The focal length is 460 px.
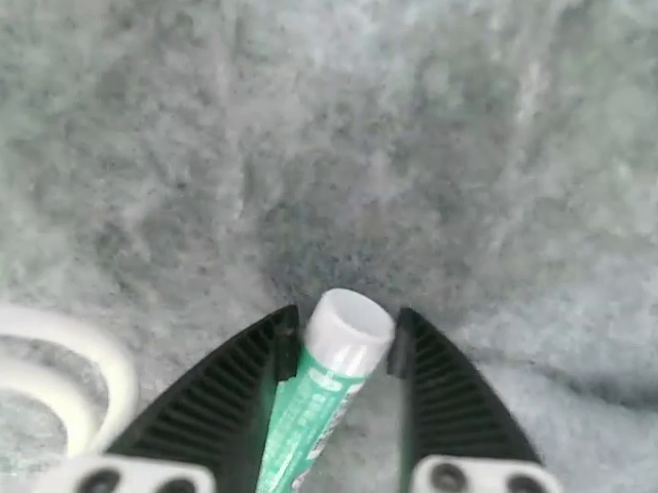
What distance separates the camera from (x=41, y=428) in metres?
0.155

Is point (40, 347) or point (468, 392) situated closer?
point (468, 392)

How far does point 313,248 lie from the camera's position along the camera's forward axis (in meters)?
0.122

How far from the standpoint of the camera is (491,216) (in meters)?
0.117

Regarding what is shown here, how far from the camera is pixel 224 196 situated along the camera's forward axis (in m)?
0.120

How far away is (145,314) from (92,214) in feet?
0.104

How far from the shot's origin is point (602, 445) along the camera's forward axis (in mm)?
137

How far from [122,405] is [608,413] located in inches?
5.77

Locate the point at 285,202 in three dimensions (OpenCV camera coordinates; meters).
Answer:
(-0.014, -0.011, 0.118)

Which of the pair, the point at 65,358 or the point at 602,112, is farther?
the point at 65,358

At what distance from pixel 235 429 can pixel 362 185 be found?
0.204ft

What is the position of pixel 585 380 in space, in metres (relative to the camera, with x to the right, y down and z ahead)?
(0.070, 0.038, 0.131)

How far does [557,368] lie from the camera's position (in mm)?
131

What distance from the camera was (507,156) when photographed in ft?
0.365

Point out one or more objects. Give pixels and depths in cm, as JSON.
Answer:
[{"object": "white cap", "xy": [339, 354], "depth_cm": 11.9}]

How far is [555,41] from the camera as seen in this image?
102 millimetres

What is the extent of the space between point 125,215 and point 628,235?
13.0 cm
